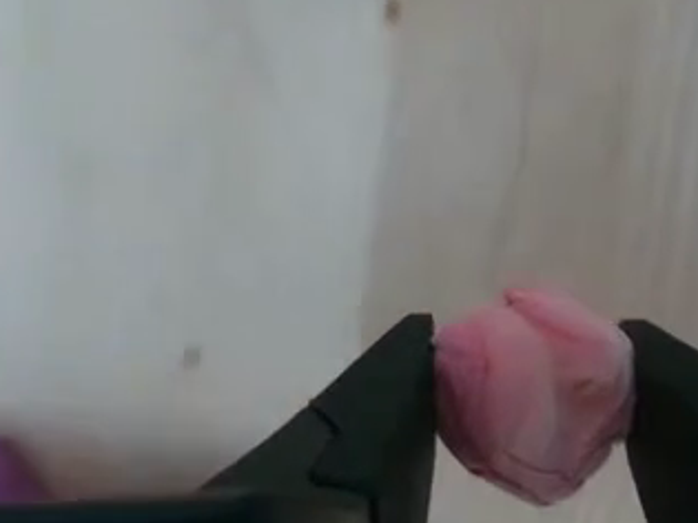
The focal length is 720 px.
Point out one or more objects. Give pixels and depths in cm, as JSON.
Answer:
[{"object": "pink berry", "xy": [532, 391], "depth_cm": 9.3}]

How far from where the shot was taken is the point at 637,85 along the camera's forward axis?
13.0 cm

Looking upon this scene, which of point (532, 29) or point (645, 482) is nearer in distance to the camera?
point (645, 482)

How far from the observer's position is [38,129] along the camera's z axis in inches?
6.65

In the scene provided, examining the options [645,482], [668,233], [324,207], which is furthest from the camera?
[324,207]

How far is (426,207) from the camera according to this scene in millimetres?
145

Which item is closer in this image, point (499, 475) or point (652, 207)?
point (499, 475)

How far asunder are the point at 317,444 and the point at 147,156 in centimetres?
10.8

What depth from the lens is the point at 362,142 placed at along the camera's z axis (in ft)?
0.483

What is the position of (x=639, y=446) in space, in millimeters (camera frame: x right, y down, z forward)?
(38, 25, 91)

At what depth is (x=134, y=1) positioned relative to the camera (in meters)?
0.159

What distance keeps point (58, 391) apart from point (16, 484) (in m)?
0.022

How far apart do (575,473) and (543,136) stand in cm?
6.8

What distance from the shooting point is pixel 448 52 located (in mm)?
140

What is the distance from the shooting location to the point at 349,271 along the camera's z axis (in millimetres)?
151

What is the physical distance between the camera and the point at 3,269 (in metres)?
0.175

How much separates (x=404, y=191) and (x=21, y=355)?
9.6 cm

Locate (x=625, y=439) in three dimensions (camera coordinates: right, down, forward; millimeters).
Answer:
(38, 24, 94)
